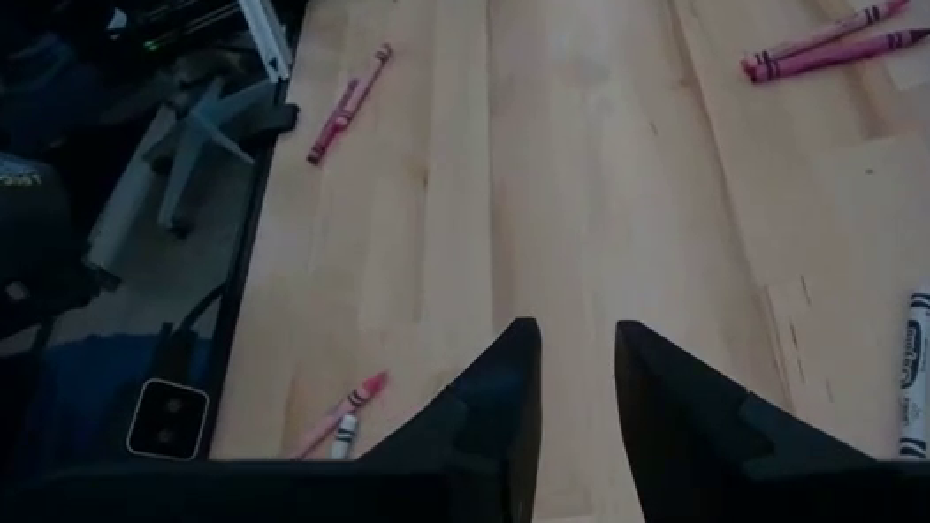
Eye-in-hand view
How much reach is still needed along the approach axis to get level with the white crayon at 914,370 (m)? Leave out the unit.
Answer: 0.103
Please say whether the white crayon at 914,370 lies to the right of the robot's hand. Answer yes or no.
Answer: Yes.
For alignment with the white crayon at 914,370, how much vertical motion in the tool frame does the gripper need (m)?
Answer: 0.073 down
